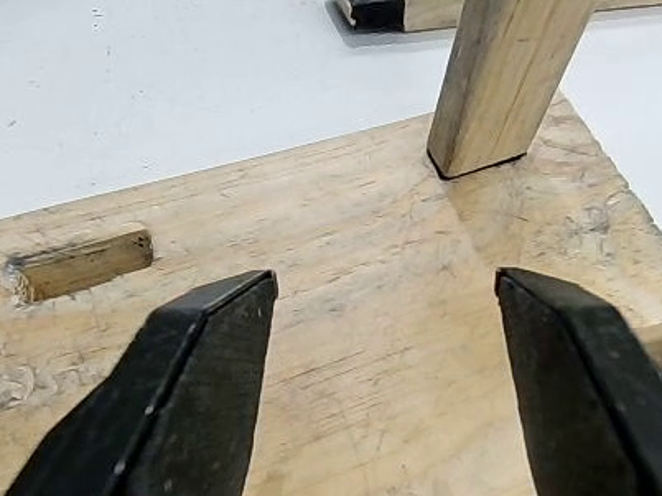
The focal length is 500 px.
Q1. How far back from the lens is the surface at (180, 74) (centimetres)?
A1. About 23.3 cm

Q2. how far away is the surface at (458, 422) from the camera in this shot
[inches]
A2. About 5.6 in

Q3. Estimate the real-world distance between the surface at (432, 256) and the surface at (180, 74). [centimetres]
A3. About 14.0 cm

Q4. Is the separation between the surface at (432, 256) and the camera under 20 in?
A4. Yes

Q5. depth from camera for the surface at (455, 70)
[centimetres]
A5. About 17.0 cm

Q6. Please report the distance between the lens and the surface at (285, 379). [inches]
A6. About 6.0 in

